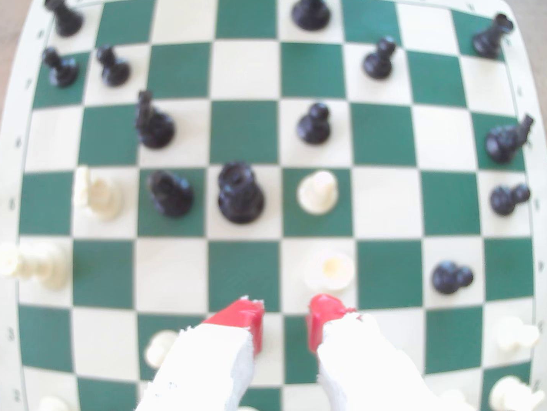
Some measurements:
(1) How far does the camera sit from the point at column 119, row 196? Use centimetres. Roughly is fine.
Solution: 24
(2) How far from the camera would you say the point at column 262, row 191 is? Use centimetres. Roughly is fine.
Solution: 23
(3) What's the depth of the point at column 313, row 109 in this frame? Use centimetres. Roughly is fine.
Solution: 23
(4) Is the point at column 31, row 20 more remote from the camera than the point at column 240, row 209? Write 1 for yes and 0 for no.
Solution: 1
(5) Farther one, the point at column 48, row 135 or the point at column 239, row 187?
Solution: point at column 48, row 135
(6) how far away is the point at column 239, row 187 from the point at column 313, row 109
Use centimetres. Roughly is fine.
Solution: 6
(7) Between the point at column 48, row 135 and the point at column 240, row 209, what's the distance? Use centimetres. Roughly is fine.
Solution: 13
